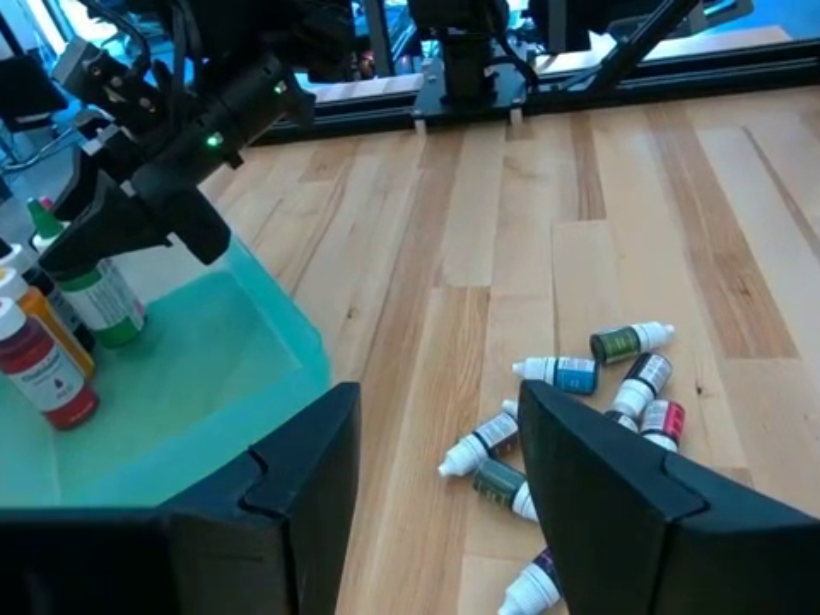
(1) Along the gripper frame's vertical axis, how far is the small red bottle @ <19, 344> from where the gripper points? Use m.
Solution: For the arm to point straight at the small red bottle @ <19, 344>, its up/down shift in the end effector's frame is 0.077 metres down.
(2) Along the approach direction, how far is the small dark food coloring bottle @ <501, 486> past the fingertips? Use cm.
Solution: Looks like 12.6 centimetres.
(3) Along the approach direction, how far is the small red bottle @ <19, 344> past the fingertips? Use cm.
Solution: Looks like 21.0 centimetres.
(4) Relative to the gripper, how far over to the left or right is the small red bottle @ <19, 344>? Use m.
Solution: It's 0.239 metres to the left.
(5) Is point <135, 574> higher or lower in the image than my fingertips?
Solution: In the image, point <135, 574> appears lower than the fingertips.
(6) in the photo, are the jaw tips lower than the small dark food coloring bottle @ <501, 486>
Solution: No.
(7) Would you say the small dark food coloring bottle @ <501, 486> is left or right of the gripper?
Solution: That's right.
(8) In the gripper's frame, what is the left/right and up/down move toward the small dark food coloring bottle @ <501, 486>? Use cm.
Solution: The gripper should go 4.2 centimetres to the right and 11.4 centimetres down.
